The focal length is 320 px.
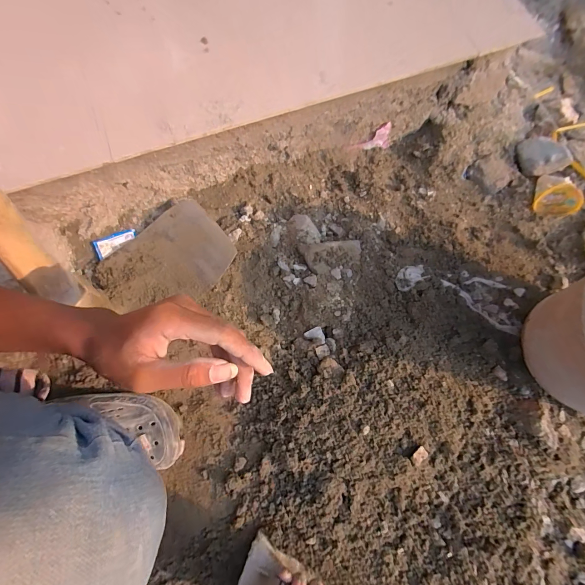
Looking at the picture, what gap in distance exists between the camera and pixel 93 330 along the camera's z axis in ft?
0.83

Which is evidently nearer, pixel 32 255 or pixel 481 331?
pixel 32 255

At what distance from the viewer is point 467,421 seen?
0.49 m

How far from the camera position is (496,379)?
1.691 ft

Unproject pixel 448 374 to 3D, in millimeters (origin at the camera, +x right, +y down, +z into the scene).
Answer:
(251, 131, 507)

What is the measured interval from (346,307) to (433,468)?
0.28m

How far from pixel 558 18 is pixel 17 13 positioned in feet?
4.70

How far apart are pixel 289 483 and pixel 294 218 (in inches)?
17.79

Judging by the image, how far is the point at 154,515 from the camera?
183 mm

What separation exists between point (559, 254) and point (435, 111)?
36.0cm

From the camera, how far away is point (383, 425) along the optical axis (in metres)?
0.47

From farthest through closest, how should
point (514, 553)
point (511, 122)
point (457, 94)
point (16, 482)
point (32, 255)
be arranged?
1. point (511, 122)
2. point (457, 94)
3. point (514, 553)
4. point (32, 255)
5. point (16, 482)

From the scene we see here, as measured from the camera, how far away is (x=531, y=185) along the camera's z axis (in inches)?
24.07

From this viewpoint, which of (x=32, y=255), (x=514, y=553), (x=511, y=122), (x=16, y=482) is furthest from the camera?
(x=511, y=122)

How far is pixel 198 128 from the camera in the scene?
477 millimetres

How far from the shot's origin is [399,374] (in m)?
0.50

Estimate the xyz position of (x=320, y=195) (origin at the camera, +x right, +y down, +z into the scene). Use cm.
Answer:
(5.7, -19.9, 63.8)

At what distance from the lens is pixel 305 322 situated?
556 mm

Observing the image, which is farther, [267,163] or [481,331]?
[267,163]

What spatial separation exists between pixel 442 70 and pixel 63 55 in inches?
42.05

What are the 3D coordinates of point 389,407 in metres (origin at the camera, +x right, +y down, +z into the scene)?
(0.147, 0.174, 0.481)

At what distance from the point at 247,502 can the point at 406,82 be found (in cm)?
71.6

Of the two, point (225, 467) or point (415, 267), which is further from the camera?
point (415, 267)
